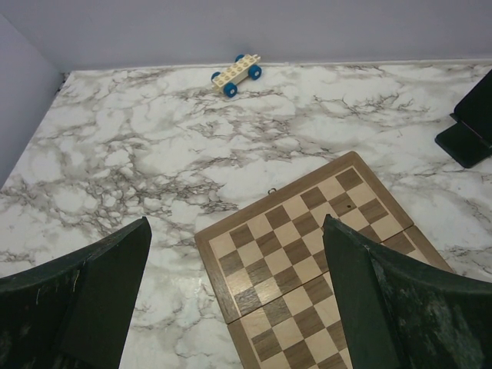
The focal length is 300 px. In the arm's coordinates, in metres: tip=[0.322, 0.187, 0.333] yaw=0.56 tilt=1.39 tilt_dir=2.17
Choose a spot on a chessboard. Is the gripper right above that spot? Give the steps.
Chessboard: pixel (264, 257)
Spot straight below the gripper: (293, 306)
Error right in the image ≈ -0.036 m
Error up in the image ≈ 0.069 m
Image right, in the arm's axes = (cos(yaw), sin(yaw)) = (cos(0.56), sin(0.56)) = (0.847, 0.531)
Image up, in the arm's axes = (-sin(yaw), cos(yaw)) = (-0.531, 0.847)
Move = error right * image right + error up * image up = -0.036 * (0.847, 0.531) + 0.069 * (-0.531, 0.847) = (-0.067, 0.039) m
Goal = tip + move = (0.322, 0.187) + (-0.067, 0.039) = (0.255, 0.226) m
Length of the move = sqrt((-0.067)^2 + 0.039^2) = 0.078 m
Lined up (within 0.02 m)? 0.078 >= 0.02, so no
